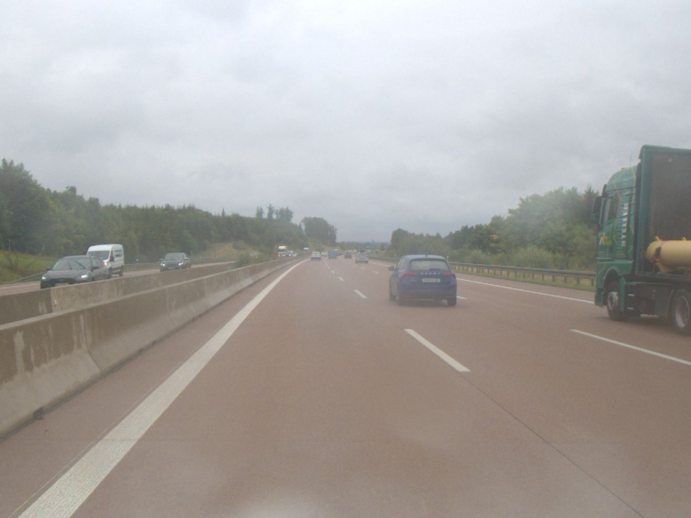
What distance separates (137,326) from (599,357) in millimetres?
7082

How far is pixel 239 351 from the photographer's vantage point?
13.1 m

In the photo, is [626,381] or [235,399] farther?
[626,381]

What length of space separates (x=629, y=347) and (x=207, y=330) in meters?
7.81

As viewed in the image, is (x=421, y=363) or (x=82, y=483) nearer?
(x=82, y=483)

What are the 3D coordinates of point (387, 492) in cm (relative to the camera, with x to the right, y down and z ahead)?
(28, 145, 545)

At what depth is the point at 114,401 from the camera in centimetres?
842

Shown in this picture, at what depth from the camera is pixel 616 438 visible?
7.12 meters

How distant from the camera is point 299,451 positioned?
6.61 meters

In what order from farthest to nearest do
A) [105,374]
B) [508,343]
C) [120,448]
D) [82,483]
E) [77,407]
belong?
[508,343], [105,374], [77,407], [120,448], [82,483]

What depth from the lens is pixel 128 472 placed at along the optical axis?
586cm

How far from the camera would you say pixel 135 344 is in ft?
40.2

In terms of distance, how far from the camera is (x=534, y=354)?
42.9 feet

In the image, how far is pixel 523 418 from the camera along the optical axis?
8056 mm

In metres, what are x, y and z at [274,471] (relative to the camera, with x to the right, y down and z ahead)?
(-0.52, 1.46, 6.01)

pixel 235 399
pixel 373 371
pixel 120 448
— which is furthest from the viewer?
pixel 373 371

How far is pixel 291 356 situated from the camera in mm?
12445

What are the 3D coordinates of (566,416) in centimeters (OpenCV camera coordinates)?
(214, 146, 816)

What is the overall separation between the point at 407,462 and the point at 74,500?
7.94 ft

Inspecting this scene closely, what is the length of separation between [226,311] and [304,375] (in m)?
11.4

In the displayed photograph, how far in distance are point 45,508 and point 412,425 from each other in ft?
12.0

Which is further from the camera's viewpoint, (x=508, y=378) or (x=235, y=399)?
(x=508, y=378)

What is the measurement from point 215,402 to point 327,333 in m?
7.68
